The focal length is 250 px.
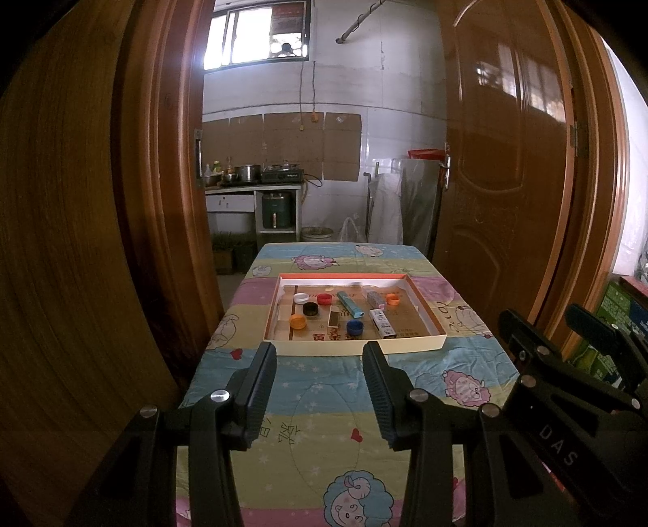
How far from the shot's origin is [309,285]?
1.876 ft

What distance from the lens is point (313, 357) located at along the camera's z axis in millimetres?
379

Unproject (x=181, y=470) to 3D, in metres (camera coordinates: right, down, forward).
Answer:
(-0.158, 0.211, 0.189)

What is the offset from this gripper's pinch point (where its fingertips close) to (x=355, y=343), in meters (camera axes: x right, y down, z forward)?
(0.052, 0.057, 0.239)

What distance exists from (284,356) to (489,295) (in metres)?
0.787

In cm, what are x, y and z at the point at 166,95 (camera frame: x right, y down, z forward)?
(-20.4, -24.7, 20.8)

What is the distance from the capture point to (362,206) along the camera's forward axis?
225.2 cm

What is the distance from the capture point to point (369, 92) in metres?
1.781

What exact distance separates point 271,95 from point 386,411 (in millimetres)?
2514

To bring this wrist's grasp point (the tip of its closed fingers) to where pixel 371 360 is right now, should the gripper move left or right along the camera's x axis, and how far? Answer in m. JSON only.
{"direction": "right", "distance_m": 0.022}

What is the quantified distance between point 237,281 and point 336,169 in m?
1.336

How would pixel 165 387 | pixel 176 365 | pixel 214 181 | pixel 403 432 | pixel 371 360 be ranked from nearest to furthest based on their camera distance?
pixel 403 432 < pixel 371 360 < pixel 165 387 < pixel 176 365 < pixel 214 181

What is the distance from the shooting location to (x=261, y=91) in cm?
176.3

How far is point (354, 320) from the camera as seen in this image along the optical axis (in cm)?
43.9

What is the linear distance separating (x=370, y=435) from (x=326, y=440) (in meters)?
0.054

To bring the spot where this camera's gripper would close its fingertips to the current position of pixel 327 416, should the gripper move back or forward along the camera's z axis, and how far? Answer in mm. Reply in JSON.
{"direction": "forward", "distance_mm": 152}

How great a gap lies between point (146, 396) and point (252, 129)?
235.4 cm

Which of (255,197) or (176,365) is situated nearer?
(176,365)

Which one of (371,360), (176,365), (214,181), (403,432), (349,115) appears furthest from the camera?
(349,115)

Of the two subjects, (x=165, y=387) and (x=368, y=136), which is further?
(x=368, y=136)

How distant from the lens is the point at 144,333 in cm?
24.1

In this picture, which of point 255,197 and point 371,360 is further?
point 255,197

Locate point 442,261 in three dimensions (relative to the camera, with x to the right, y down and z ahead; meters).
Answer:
(0.643, -0.118, 1.206)

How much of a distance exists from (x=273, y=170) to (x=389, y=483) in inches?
74.61

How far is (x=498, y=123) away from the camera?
0.581m

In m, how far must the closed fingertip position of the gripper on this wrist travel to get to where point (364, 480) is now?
0.197

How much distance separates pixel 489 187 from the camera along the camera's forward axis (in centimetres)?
73.5
